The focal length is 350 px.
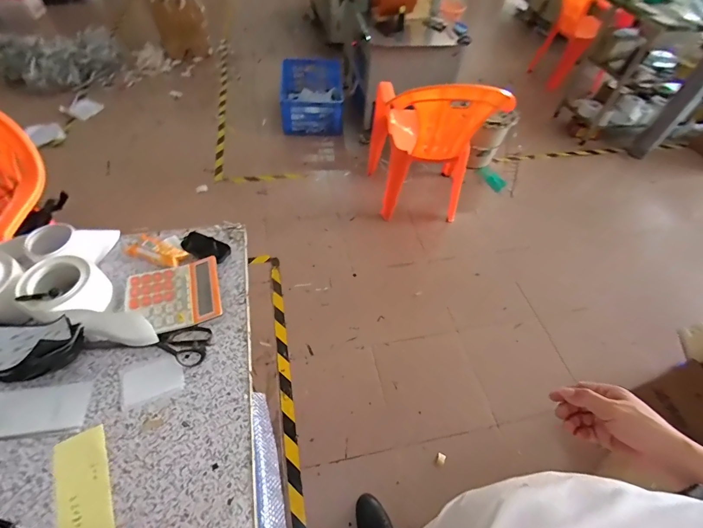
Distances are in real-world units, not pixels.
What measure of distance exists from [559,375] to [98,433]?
57.80 inches

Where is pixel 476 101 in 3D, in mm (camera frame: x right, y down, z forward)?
(467, -606, 1290)

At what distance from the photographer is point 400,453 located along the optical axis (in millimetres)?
1211

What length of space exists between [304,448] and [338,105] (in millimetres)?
1854

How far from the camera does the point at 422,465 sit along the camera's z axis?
1.191 metres

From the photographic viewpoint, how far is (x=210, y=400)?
601 millimetres

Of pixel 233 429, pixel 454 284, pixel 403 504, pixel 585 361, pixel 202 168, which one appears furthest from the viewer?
pixel 202 168

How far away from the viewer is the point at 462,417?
1.282 m

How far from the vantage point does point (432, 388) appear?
4.408 feet

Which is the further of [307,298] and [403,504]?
[307,298]

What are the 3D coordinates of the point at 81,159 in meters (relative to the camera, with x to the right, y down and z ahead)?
(-1.567, -0.607, 2.009)

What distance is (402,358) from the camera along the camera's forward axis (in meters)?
1.416

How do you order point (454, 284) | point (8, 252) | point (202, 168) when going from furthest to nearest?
point (202, 168)
point (454, 284)
point (8, 252)

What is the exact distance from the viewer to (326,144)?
7.495ft

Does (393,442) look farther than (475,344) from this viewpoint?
No

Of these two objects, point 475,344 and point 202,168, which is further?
point 202,168

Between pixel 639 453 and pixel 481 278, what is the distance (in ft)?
4.219

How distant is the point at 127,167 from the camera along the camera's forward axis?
205.4 cm

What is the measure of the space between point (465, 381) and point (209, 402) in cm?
103.7

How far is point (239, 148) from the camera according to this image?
2188 mm

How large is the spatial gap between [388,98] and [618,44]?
5.191 ft

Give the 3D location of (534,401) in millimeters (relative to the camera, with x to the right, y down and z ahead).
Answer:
(679, 507, 1281)

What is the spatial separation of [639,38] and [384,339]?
2.274m
